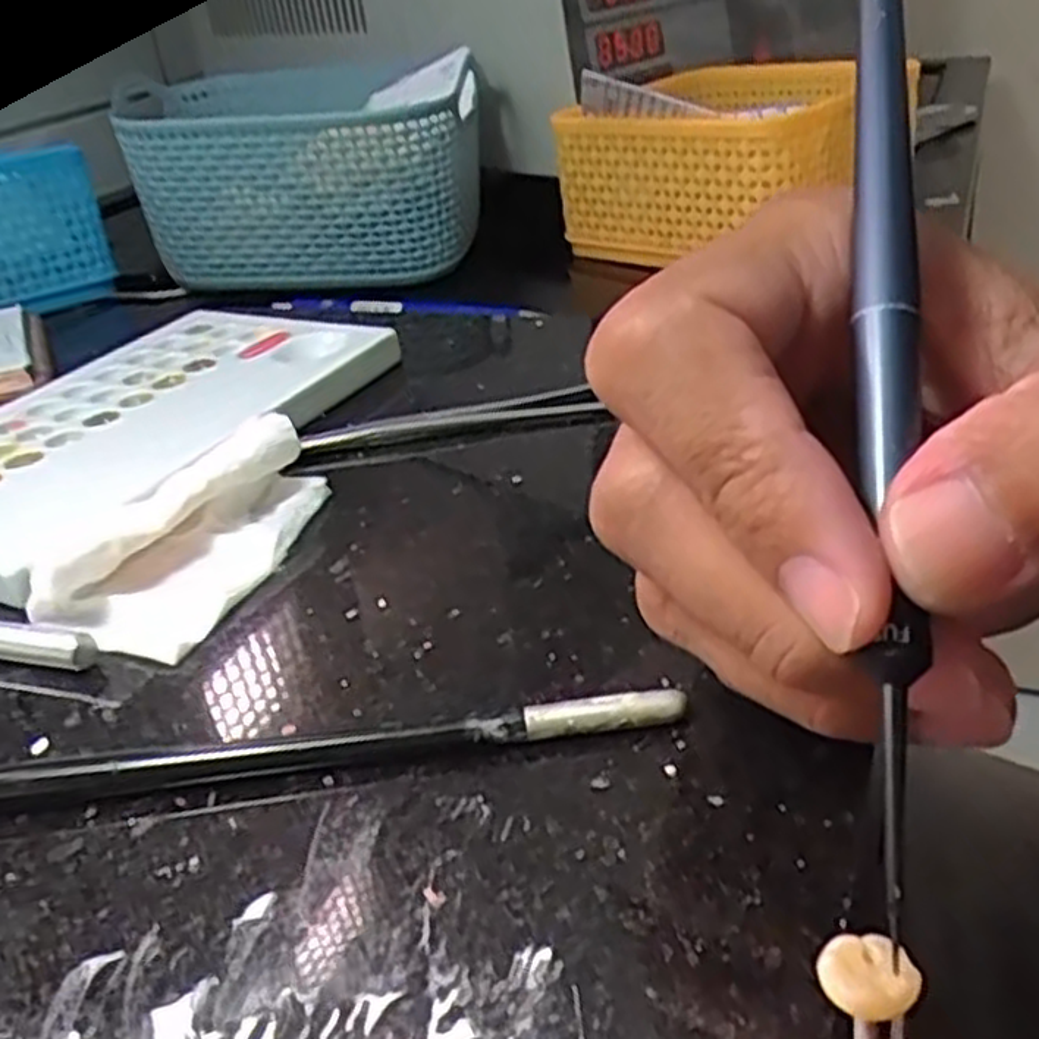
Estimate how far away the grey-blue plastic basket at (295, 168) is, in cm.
49.0
